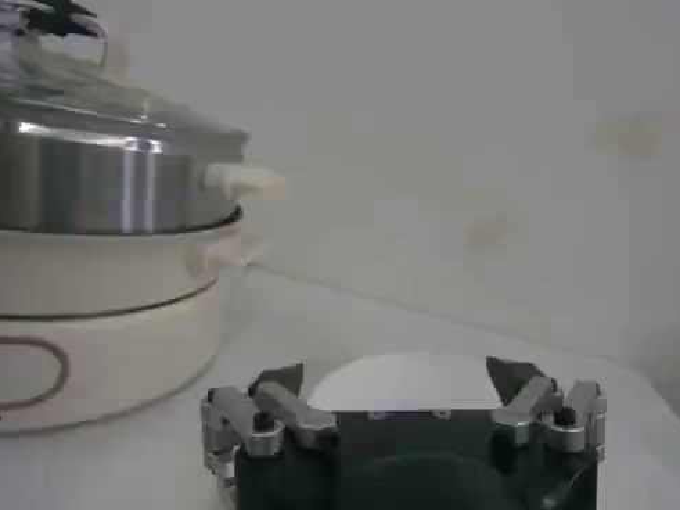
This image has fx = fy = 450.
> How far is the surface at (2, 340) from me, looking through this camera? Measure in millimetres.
293
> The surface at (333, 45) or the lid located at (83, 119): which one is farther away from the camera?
surface at (333, 45)
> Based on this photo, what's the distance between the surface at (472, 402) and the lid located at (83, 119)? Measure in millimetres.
403
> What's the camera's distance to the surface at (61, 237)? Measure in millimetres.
281
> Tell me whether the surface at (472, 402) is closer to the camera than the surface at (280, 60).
Yes
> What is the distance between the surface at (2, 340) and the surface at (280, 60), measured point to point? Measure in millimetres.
529
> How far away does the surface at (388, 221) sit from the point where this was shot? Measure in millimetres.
675
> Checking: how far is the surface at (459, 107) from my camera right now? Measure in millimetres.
615
